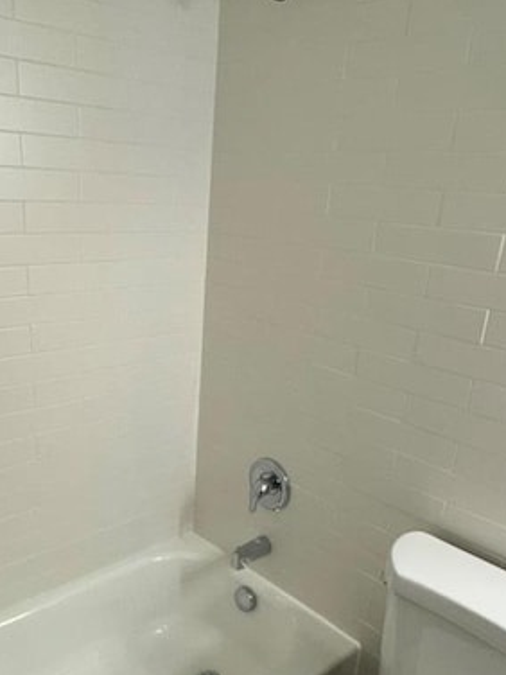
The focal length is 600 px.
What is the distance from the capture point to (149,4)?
1547mm

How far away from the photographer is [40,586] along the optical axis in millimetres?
1622

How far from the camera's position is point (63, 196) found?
1473mm

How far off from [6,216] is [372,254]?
834 mm

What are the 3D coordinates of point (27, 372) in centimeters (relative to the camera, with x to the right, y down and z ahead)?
(-58, 10, 148)

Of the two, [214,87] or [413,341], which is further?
[214,87]

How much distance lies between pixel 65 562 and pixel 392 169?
136 centimetres

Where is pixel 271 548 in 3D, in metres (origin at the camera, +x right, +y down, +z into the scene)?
(0.05, 0.63, 1.69)

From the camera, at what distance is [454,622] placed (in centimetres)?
110

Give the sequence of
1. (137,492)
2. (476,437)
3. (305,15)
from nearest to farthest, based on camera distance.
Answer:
(476,437), (305,15), (137,492)

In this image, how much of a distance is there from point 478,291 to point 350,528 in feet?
2.15

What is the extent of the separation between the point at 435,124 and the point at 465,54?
12 cm

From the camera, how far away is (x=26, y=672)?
155 centimetres

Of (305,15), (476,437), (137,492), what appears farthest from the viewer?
(137,492)

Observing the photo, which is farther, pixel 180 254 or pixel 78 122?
pixel 180 254

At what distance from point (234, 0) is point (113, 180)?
544 mm

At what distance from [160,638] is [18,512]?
0.65m

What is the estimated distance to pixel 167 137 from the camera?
5.39 ft

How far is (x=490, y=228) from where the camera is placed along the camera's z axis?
1220 millimetres

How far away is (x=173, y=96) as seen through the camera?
163cm

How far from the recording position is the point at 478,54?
1.22m

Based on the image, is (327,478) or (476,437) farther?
(327,478)

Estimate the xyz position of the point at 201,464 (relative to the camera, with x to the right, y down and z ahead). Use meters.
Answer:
(-0.17, 0.43, 1.92)
